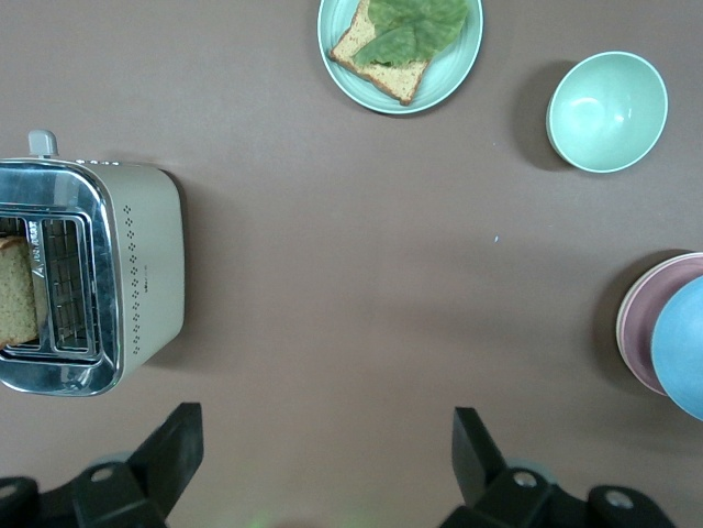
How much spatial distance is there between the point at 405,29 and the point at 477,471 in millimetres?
510

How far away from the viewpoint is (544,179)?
1.831 ft

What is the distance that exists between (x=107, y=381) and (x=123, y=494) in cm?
43.3

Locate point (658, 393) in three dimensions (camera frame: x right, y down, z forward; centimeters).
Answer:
(44.1, 18.1, 61.2)

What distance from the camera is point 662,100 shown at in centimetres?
49.3

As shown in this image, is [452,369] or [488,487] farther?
[452,369]

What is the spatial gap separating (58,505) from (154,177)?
0.493 m

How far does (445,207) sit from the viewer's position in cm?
57.0

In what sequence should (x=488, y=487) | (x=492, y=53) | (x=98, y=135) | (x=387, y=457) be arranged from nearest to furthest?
(x=488, y=487), (x=492, y=53), (x=98, y=135), (x=387, y=457)

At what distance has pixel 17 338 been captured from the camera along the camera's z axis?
1.440 feet

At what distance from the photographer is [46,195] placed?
1.358 feet

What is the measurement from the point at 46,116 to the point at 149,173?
0.183 m

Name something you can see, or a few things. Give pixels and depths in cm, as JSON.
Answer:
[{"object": "pink plate", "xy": [638, 331], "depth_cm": 56.4}]

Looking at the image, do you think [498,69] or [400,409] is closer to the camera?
[498,69]

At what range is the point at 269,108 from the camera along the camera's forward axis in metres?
0.553

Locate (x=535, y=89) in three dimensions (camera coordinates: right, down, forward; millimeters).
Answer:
(229, -226, 535)

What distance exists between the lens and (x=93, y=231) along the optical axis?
0.420 meters

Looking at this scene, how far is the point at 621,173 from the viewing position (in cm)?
55.2
